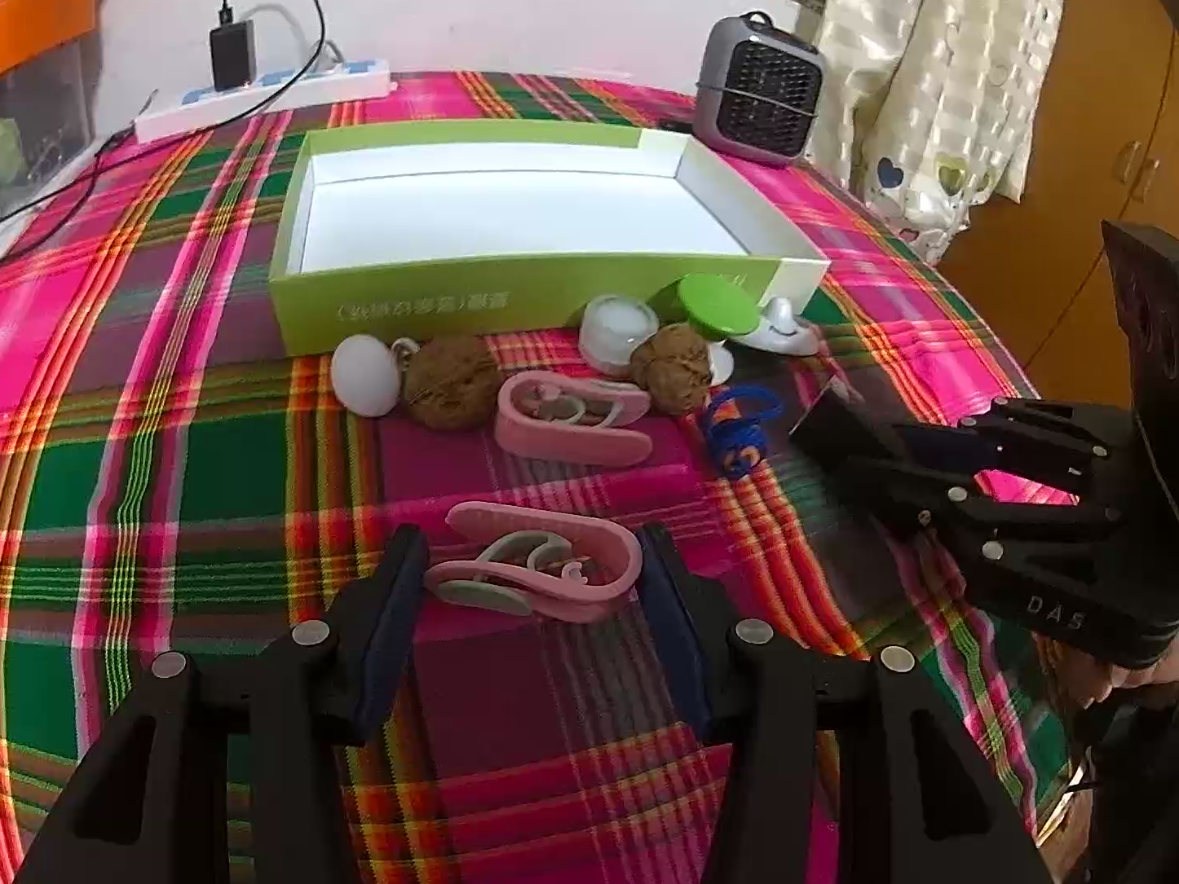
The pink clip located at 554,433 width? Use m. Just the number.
0.026
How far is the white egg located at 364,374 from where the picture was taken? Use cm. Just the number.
14.3
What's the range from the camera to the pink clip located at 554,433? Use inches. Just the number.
5.6
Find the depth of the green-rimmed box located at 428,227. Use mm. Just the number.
231
